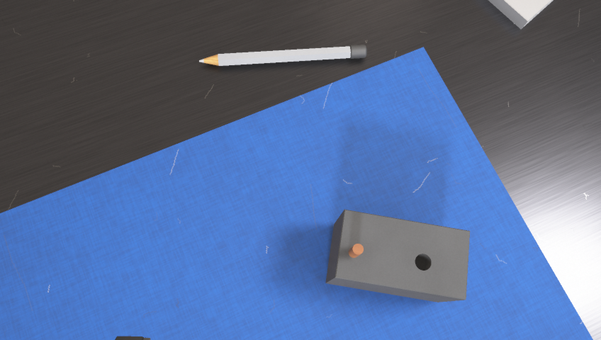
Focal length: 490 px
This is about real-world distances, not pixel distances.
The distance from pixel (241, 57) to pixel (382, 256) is 18.0 centimeters.
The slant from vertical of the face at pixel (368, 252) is 90 deg.
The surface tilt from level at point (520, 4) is 0 deg.
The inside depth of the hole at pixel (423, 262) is 1.1 centimeters.
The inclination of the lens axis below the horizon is 73 deg.
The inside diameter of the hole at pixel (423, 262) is 1.0 centimeters.
